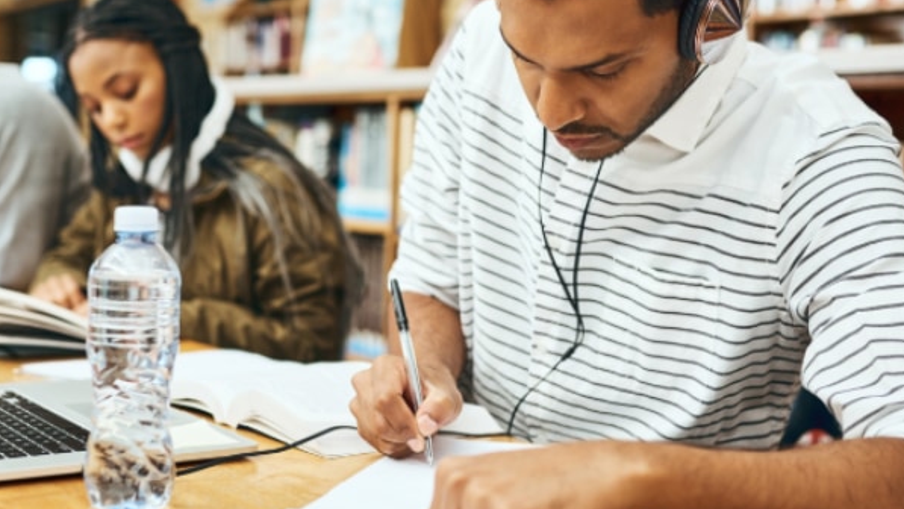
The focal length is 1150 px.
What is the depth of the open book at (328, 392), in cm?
116.0
